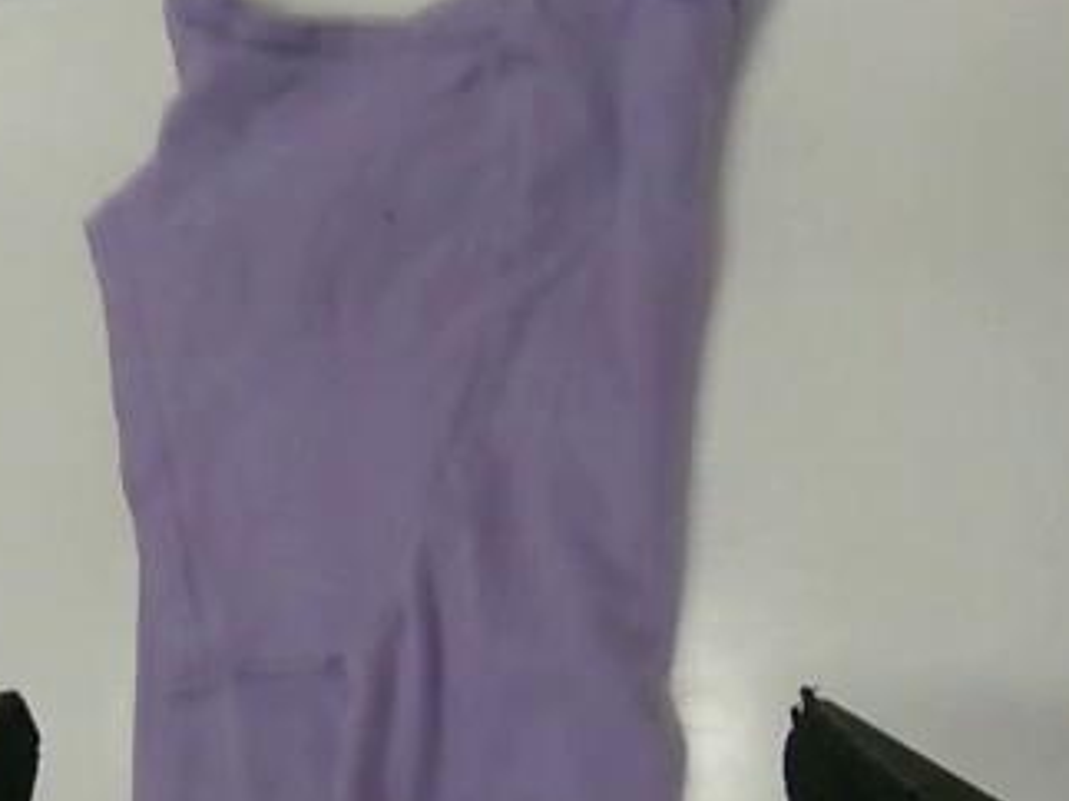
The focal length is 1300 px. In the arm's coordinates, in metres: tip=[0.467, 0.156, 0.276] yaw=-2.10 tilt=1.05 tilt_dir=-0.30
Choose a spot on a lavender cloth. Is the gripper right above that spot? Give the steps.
Lavender cloth: pixel (402, 263)
Going straight down, the gripper lands at: (765, 734)
Offset right in the picture ≈ -0.117 m
Offset up in the picture ≈ 0.159 m
Picture right, in the arm's axes = (cos(yaw), sin(yaw)) = (cos(-2.10), sin(-2.10)) = (-0.505, -0.863)
Picture up, in the arm's axes = (-sin(yaw), cos(yaw)) = (0.863, -0.505)
Move = offset right × picture right + offset up × picture up = -0.117 × (-0.505, -0.863) + 0.159 × (0.863, -0.505) = (0.196, 0.021) m
Target = tip + move = (0.467, 0.156) + (0.196, 0.021) = (0.663, 0.177) m
Length of the move = √(0.196² + 0.021²) = 0.197 m
Lined up (within 0.02 m)? 0.197 ≥ 0.02, so no
